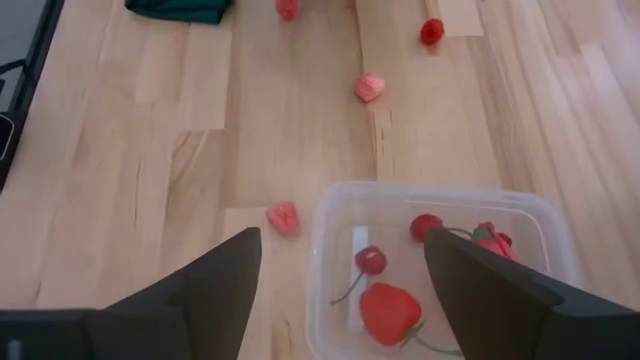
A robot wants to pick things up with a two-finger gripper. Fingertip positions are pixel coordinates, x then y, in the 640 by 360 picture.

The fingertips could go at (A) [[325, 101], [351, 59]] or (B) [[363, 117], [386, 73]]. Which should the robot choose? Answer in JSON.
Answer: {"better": "B", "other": "misses"}

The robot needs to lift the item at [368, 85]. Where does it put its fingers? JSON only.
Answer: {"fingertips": [[345, 86], [393, 95]]}

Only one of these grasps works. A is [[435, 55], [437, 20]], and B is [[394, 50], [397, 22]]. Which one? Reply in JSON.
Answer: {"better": "A", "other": "misses"}

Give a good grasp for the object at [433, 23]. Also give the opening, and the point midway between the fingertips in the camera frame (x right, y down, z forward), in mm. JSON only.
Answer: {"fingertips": [[413, 31], [447, 42]], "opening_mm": 37, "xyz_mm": [119, -154, 341]}

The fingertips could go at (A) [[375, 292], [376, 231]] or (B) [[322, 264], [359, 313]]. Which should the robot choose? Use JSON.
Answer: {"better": "A", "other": "misses"}

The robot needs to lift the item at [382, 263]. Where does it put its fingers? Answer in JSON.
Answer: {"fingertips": [[352, 239], [391, 283]]}

